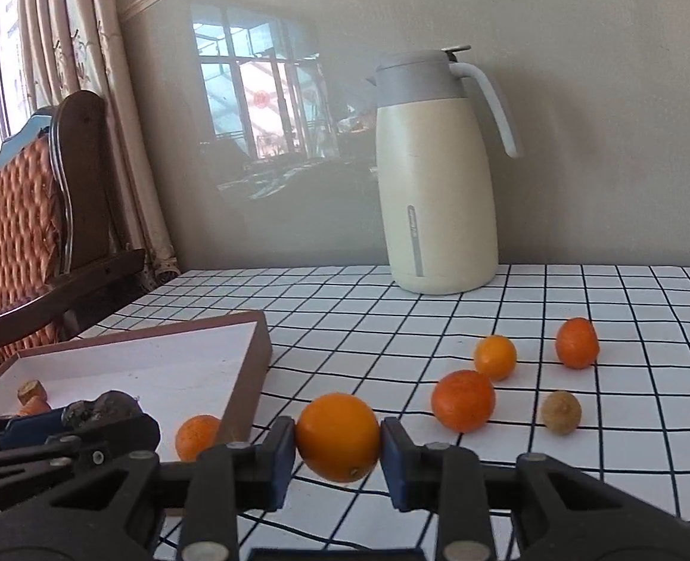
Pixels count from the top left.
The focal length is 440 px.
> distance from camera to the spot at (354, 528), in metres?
Its depth is about 0.211m.
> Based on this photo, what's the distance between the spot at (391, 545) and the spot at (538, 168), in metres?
Just about 0.474m.
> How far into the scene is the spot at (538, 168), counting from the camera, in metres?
It's roughly 0.512m from the lens.
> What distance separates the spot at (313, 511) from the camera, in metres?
0.228m or so.
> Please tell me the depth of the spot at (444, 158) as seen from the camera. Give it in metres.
Looks like 0.440m.
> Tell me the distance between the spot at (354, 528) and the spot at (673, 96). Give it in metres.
~0.568m
